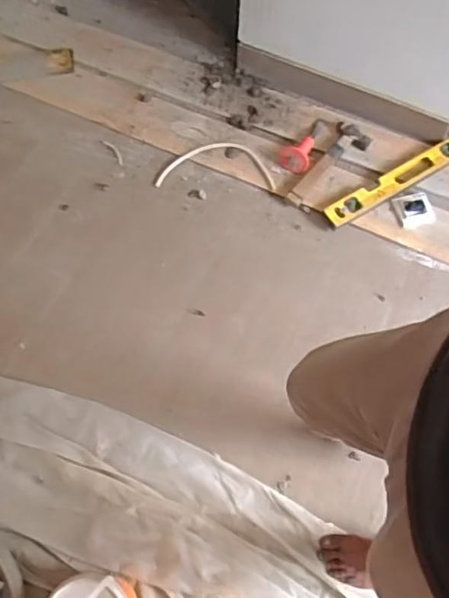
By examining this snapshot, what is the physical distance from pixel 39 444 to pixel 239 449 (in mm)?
437

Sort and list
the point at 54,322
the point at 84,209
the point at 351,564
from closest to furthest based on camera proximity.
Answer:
the point at 351,564 → the point at 54,322 → the point at 84,209

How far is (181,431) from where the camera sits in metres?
1.284

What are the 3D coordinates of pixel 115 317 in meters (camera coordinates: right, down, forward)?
(-0.260, 0.045, 1.392)

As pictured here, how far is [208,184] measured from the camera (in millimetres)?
1555

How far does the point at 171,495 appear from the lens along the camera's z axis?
1.212 metres

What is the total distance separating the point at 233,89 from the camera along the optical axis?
1.669m

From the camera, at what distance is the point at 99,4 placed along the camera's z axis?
1.780 metres

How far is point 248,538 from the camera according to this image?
118.8 centimetres

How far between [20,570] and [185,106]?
1222 mm

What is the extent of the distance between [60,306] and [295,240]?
1.994 ft

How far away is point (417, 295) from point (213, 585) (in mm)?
813

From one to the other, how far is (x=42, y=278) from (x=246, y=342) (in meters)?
0.529

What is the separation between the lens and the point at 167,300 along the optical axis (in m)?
1.417

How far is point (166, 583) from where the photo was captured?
1.146m

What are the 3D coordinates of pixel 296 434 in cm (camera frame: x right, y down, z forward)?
(15.7, 29.8, 127.7)

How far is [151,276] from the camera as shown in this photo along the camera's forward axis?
1.444m

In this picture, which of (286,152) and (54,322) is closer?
(54,322)

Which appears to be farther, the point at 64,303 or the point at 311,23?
the point at 311,23

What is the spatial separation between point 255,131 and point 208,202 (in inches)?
10.17

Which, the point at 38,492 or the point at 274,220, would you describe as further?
the point at 274,220

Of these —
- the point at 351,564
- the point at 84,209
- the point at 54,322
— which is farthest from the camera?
the point at 84,209

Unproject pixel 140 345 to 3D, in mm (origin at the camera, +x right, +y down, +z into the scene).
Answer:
(-196, 109, 1359)
